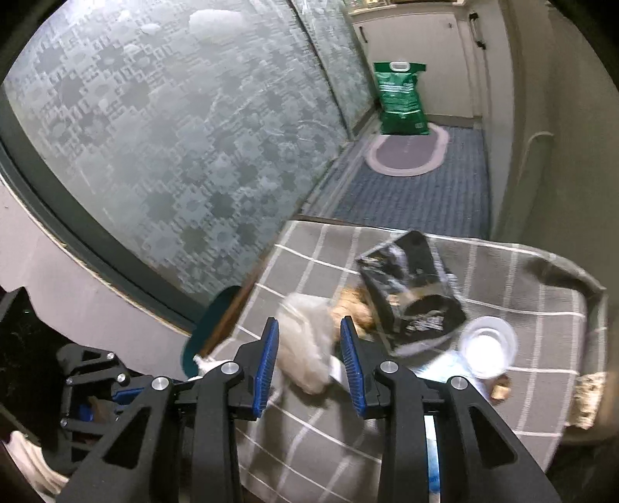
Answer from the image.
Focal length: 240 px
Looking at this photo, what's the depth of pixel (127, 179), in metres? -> 0.346 m.
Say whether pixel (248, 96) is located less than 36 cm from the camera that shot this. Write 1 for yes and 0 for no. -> 0
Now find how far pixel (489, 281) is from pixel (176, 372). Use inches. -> 24.4 in.
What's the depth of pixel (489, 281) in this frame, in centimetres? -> 12.8 cm.
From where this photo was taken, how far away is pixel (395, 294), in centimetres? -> 13.9 cm.
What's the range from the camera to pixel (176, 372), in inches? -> 18.5 in.
